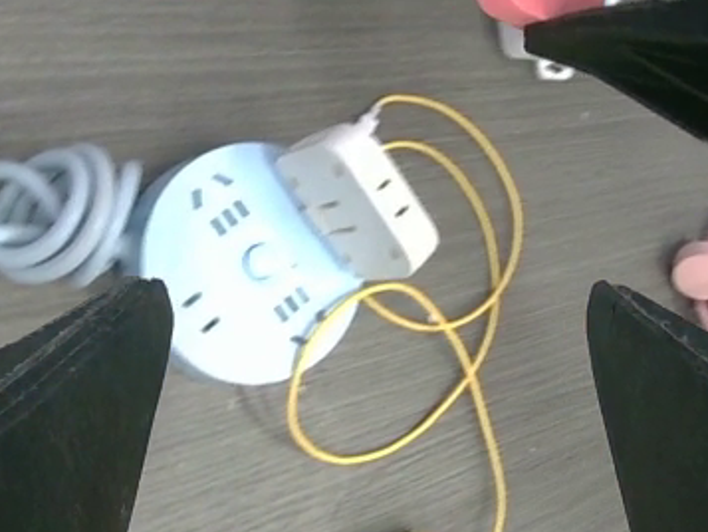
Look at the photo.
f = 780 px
Question: If the pale blue round socket hub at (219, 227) were spun around to face directly toward the white rectangular plug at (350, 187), which side of the picture would it be facing, right or left?
[A] left [B] right
Answer: [B]

Question: Seen from the camera, in which direction would pushing the white rectangular plug sideways never bring it nearer to the pale blue round socket hub: left or right?
[A] right [B] left
Answer: [A]

